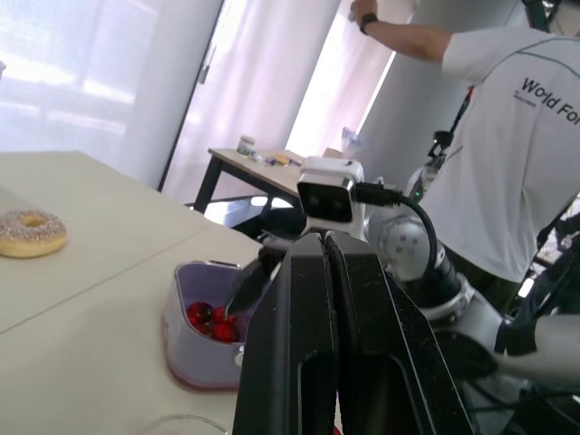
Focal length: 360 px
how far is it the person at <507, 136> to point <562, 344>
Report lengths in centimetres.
Looks like 66.6 centimetres.
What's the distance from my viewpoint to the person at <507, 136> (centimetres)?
83.2 centimetres.
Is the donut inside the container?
No, the donut is lying on the table.
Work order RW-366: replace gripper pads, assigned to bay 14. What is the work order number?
RW-366
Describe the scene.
A black gripper reaches over a pale table that holds a sprinkled donut and a greyish-purple container with red items inside. Another robot arm with a camera and a black cable is on the right, near a person in a white T-shirt with one arm raised. Behind them are a second table and bright, pale curtains.
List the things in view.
Donut, container with red items, tables, robot arm, black gripper, camera, cable, person, curtains
